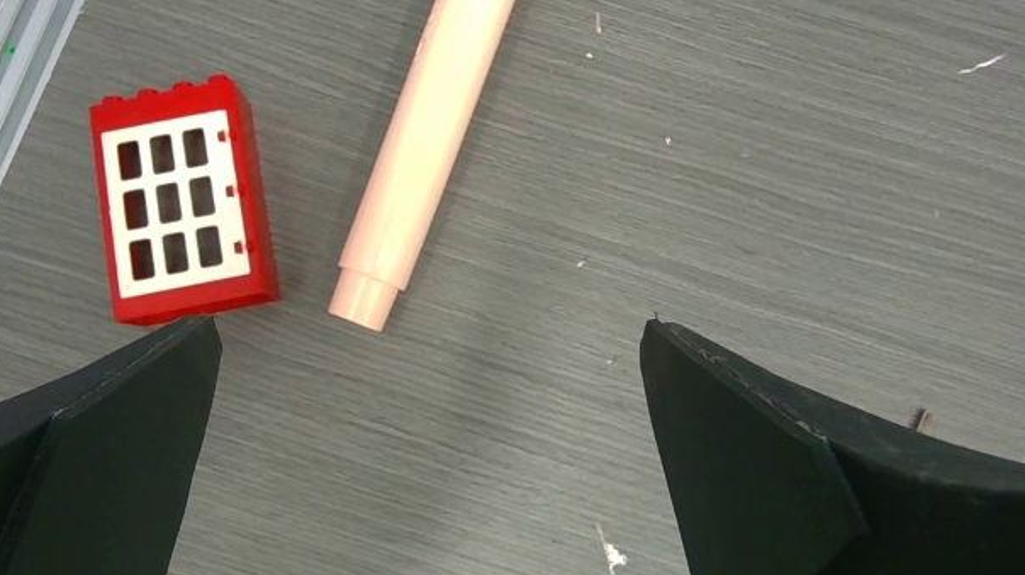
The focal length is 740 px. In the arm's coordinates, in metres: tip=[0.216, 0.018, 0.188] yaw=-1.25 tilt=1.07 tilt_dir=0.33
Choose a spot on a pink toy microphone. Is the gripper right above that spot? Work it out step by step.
Pink toy microphone: pixel (443, 90)
Going straight down, the gripper lands at: (436, 366)
Offset right in the picture ≈ 0.003 m
Offset up in the picture ≈ 0.117 m
Picture right, in the arm's axes = (cos(yaw), sin(yaw)) = (cos(-1.25), sin(-1.25)) = (0.315, -0.949)
Picture up, in the arm's axes = (-sin(yaw), cos(yaw)) = (0.949, 0.315)
Move = offset right × picture right + offset up × picture up = 0.003 × (0.315, -0.949) + 0.117 × (0.949, 0.315) = (0.112, 0.034) m
Goal = tip + move = (0.216, 0.018) + (0.112, 0.034) = (0.328, 0.052) m
Distance to move = √(0.112² + 0.034²) = 0.117 m
Lined up (within 0.02 m)? 0.117 ≥ 0.02, so no
